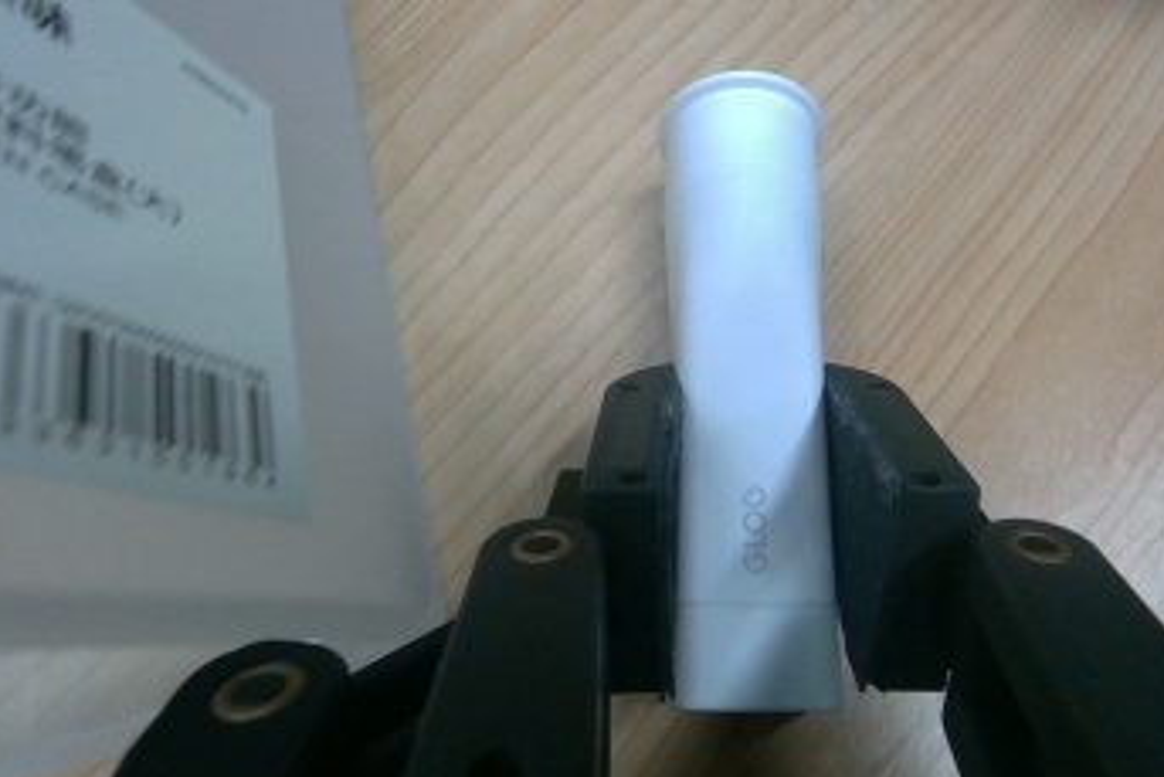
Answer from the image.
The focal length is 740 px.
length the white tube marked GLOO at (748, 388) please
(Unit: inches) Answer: 3 inches.
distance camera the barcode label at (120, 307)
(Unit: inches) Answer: 2 inches.
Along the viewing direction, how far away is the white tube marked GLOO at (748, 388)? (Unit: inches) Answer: 4 inches.
